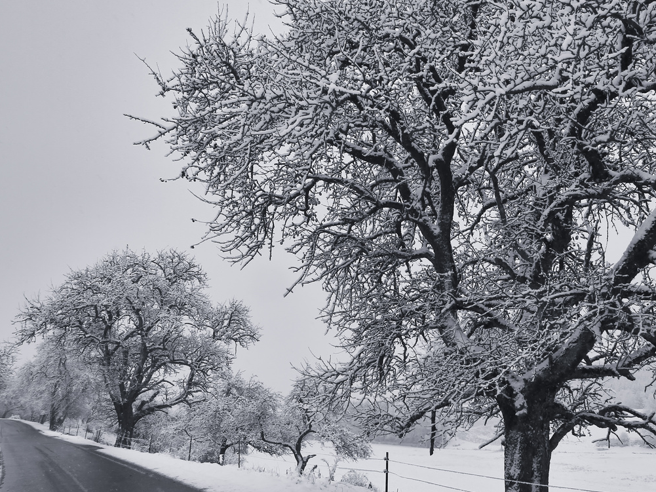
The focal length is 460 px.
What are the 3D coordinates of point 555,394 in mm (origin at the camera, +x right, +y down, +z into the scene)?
(4099, 2659, 7930)

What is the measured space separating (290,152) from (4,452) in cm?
2633

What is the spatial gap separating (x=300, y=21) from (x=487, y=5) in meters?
3.43

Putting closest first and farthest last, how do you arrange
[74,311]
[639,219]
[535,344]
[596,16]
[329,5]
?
[596,16]
[535,344]
[329,5]
[639,219]
[74,311]

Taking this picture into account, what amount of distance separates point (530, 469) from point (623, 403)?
2623 mm

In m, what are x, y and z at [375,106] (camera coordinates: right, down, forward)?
(0.80, -2.26, 7.18)

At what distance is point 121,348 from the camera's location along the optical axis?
30416 millimetres

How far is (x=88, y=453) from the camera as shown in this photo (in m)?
24.5

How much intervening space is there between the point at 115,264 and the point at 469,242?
88.7 ft

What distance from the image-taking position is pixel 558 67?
467cm

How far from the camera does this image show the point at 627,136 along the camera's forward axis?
726 centimetres

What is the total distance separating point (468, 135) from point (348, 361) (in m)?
5.63

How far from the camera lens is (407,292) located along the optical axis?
9228mm

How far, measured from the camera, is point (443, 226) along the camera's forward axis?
8.48m

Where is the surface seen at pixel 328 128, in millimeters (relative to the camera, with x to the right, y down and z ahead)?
(48, -1825, 6993)

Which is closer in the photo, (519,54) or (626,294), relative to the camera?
(519,54)

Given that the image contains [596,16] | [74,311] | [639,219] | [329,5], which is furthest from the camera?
[74,311]

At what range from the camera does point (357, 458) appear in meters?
33.6

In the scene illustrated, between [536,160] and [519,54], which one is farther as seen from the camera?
[536,160]

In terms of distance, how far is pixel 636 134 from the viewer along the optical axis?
7.13 metres

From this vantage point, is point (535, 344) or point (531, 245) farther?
point (531, 245)

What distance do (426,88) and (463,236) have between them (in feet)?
11.8

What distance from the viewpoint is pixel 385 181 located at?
932 cm
